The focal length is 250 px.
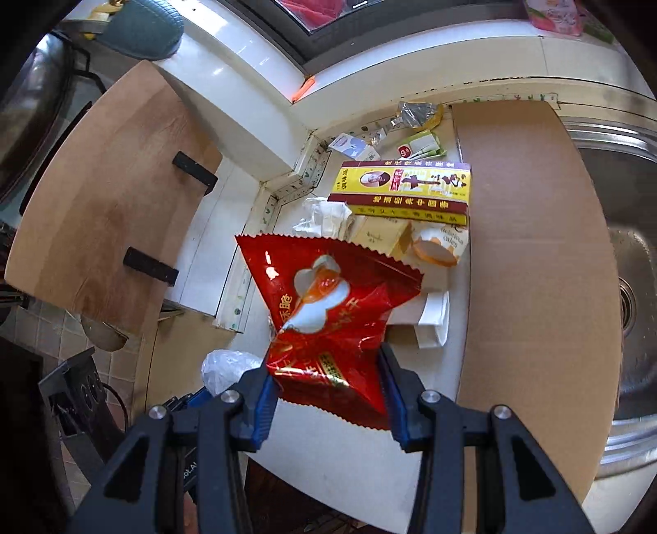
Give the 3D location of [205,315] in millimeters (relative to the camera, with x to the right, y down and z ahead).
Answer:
(-206, 54, 385)

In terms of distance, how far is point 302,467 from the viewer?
243mm

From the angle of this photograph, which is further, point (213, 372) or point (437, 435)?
point (213, 372)

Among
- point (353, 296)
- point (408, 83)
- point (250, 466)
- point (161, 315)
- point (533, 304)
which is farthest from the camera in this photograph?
point (161, 315)

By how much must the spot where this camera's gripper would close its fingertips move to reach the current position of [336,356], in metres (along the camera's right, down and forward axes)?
(0.002, -0.008, -0.033)

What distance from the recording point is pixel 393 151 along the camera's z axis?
33.6 cm

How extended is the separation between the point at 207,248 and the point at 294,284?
0.330m

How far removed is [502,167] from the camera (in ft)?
0.708

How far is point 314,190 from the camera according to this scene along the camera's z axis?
1.358 feet

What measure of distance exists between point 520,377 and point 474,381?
0.042 metres

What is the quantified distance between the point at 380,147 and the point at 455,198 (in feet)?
0.727

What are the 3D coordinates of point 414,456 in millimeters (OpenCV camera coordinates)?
(79, 161, 185)

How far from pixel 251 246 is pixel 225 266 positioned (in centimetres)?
32.0

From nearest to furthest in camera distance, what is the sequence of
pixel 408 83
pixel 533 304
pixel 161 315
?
pixel 533 304 < pixel 408 83 < pixel 161 315

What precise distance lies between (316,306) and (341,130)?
0.419 meters

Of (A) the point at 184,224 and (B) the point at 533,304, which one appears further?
(A) the point at 184,224

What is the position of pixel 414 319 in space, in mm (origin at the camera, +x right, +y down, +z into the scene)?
(75, 32, 212)

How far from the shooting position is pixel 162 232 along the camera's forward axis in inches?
10.84

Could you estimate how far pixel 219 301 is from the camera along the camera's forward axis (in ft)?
1.277

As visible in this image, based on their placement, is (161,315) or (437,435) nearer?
(437,435)

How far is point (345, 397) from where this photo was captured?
0.305 ft

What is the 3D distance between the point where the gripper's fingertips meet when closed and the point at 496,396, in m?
0.153

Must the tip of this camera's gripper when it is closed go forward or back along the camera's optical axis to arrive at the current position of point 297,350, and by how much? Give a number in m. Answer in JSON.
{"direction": "back", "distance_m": 0.034}

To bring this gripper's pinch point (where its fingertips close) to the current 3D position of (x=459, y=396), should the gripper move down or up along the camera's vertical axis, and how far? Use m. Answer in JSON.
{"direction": "down", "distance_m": 0.060}

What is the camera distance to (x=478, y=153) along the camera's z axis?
0.784 feet

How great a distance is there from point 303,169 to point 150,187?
0.253 meters

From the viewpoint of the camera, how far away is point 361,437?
0.222 m
